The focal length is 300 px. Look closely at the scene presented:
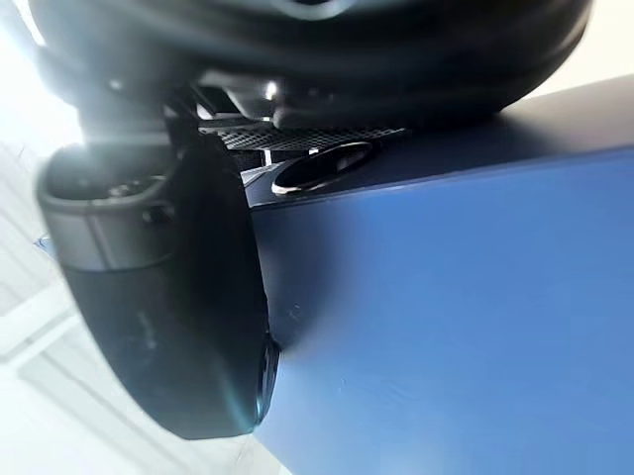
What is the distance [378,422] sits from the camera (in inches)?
3.41

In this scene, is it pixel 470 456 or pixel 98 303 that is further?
pixel 470 456

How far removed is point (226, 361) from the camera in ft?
0.206

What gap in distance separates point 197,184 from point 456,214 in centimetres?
4.5

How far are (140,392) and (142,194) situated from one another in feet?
0.144

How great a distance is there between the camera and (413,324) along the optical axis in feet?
0.214

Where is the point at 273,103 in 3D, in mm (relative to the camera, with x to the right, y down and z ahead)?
(-9, -25, 54)

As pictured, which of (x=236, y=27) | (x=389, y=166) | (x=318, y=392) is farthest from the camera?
(x=318, y=392)

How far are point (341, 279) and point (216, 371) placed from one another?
3.3 cm

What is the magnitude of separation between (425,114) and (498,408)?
6.4 cm

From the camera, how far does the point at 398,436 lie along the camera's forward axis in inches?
3.33

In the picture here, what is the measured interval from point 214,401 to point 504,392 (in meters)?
0.061

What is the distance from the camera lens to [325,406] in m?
0.098

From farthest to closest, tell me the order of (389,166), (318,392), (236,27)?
(318,392) → (389,166) → (236,27)

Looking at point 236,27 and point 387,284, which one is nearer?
point 236,27

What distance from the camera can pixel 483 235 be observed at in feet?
0.161

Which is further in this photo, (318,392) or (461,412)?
(318,392)

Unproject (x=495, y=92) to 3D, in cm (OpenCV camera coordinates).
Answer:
(3.5, -3.0, 5.9)

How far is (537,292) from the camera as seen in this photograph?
1.94 inches

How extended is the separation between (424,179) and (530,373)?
4.3cm

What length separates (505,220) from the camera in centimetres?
4.6

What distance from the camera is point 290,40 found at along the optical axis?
1.69 inches

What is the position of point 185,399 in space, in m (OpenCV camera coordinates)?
(-0.030, 0.034, 0.064)
